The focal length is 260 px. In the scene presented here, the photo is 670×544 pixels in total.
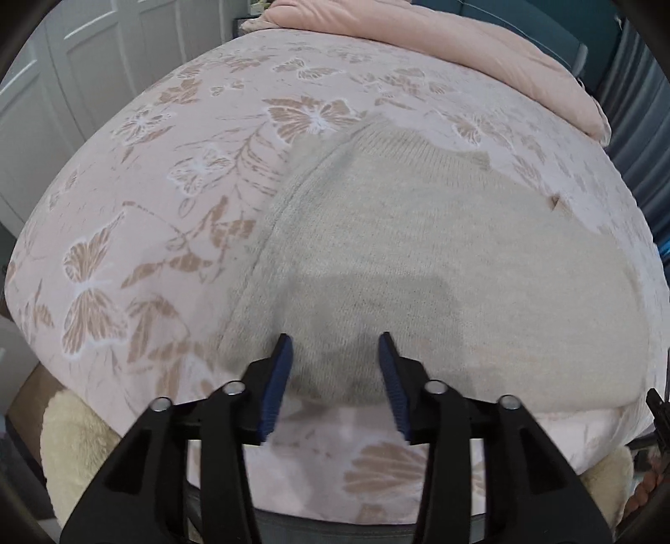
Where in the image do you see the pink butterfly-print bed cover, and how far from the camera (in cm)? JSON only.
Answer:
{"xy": [167, 209], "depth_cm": 18.9}

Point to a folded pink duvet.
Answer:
[440,37]

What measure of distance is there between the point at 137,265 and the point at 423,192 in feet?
0.806

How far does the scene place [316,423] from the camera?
0.136 m

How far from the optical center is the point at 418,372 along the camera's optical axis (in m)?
0.089

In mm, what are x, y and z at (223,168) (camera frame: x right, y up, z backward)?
(-107, 102, -218)

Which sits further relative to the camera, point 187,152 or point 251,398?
point 187,152

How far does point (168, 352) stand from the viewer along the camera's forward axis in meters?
0.140

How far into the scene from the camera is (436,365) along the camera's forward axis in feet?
0.500

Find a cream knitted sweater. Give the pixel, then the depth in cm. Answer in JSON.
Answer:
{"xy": [440, 260], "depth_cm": 18.3}

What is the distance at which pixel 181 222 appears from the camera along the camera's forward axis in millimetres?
185

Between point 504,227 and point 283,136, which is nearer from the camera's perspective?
point 504,227

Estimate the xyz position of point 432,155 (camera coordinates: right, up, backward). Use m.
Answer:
(0.098, 0.119, -0.227)

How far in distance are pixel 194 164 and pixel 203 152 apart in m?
0.021

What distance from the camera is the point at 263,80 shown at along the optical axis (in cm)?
32.2

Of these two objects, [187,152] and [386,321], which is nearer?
[386,321]

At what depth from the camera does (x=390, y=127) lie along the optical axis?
23.2cm

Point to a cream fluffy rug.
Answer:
(75, 443)

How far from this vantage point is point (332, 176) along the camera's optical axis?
0.197 m

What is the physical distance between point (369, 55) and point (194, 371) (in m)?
0.694

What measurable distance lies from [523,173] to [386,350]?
1.217 feet
